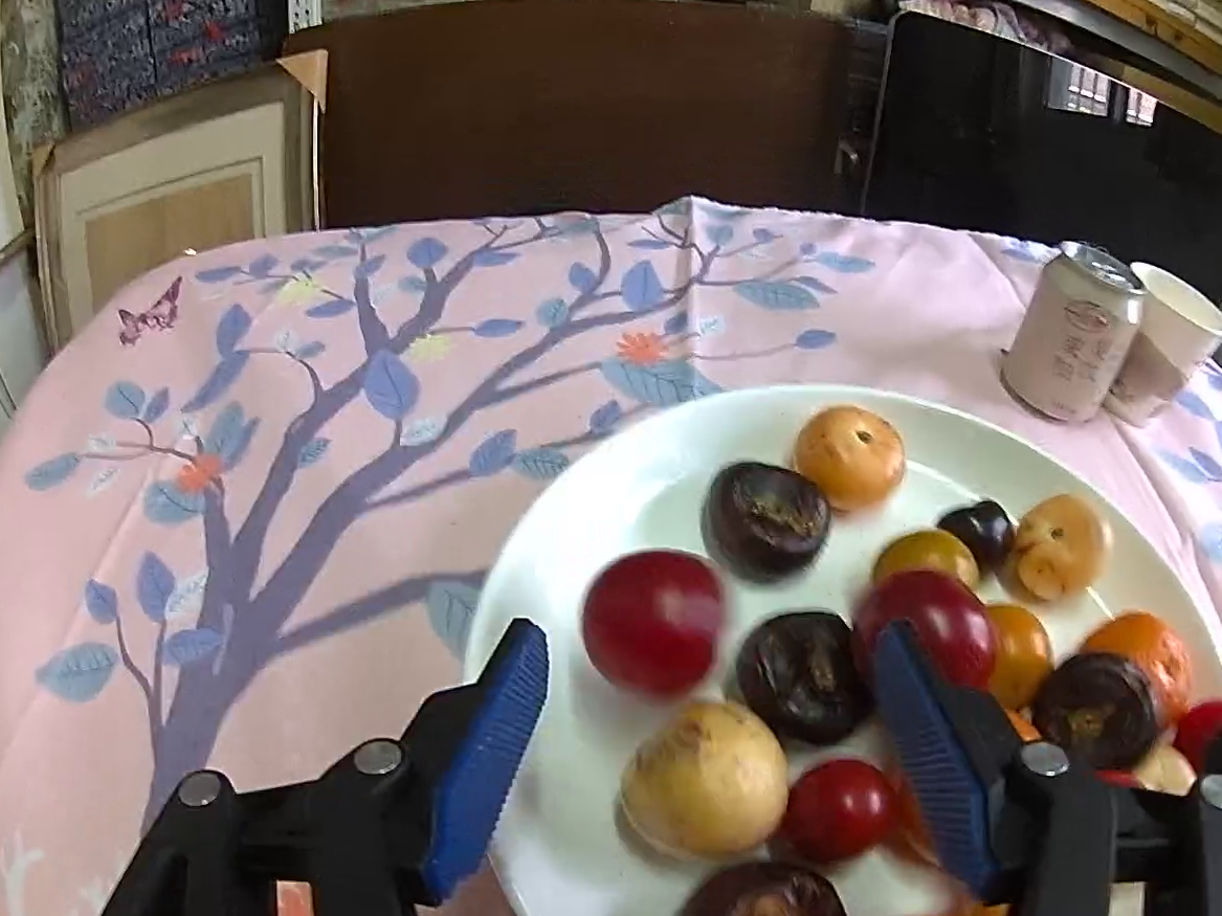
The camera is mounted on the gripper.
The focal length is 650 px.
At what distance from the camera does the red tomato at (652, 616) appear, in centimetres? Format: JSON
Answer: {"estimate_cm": 15.5}
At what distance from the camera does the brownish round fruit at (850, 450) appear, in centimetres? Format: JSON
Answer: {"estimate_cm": 23.4}
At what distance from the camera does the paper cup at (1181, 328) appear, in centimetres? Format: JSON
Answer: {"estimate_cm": 28.3}
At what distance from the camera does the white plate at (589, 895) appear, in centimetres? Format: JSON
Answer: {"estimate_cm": 12.7}
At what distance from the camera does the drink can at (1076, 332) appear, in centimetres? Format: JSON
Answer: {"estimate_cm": 29.6}
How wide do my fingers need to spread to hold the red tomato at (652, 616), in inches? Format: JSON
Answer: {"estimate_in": 1.4}
